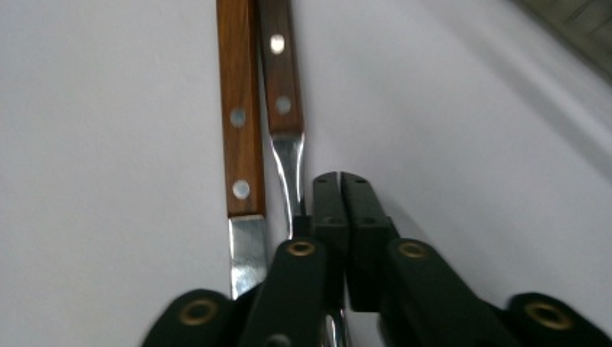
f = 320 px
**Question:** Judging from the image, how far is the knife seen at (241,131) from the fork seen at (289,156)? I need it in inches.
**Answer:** 0.8 inches

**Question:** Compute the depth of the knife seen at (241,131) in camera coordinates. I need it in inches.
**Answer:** 4.6 inches

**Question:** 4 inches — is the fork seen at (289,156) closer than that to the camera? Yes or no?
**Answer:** no

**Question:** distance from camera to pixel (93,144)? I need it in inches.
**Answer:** 5.1 inches

